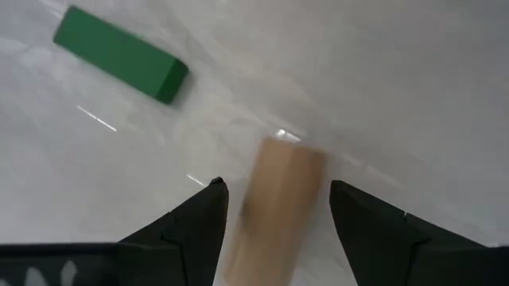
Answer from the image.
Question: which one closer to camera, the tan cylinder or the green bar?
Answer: the tan cylinder

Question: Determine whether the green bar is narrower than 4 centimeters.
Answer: Yes

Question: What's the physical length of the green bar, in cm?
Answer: Looks like 7.8 centimeters.

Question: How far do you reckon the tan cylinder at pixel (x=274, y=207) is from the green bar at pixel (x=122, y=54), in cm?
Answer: Just about 11.7 centimeters.

